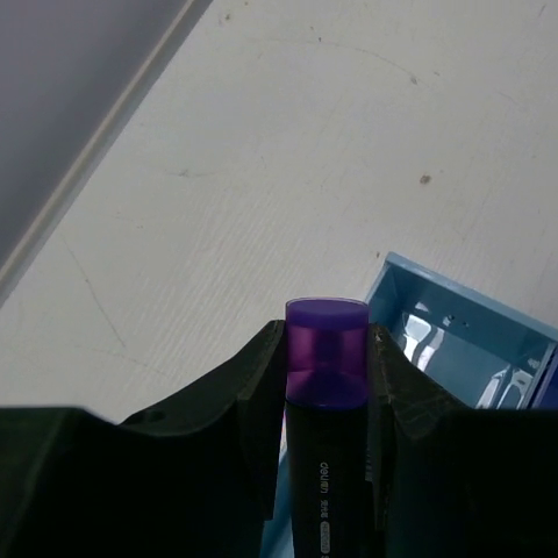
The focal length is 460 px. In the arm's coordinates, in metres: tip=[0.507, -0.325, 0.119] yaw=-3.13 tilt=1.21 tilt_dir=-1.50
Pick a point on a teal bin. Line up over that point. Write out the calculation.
Teal bin: pixel (476, 305)
Spot straight below the gripper: (328, 334)
Offset right in the image ≈ 0.052 m
Offset up in the image ≈ 0.017 m
Image right, in the arm's axes = (cos(yaw), sin(yaw)) = (cos(-3.13), sin(-3.13)) = (-1.000, -0.012)
Image up, in the arm's axes = (-sin(yaw), cos(yaw)) = (0.012, -1.000)
Move = offset right × image right + offset up × image up = 0.052 × (-1.000, -0.012) + 0.017 × (0.012, -1.000) = (-0.052, -0.018) m
Goal = tip + move = (0.507, -0.325) + (-0.052, -0.018) = (0.455, -0.343) m
Distance to move = √((-0.052)² + (-0.018)²) = 0.055 m
Lined up before the move (within 0.02 m)? 0.055 ≥ 0.02, so no
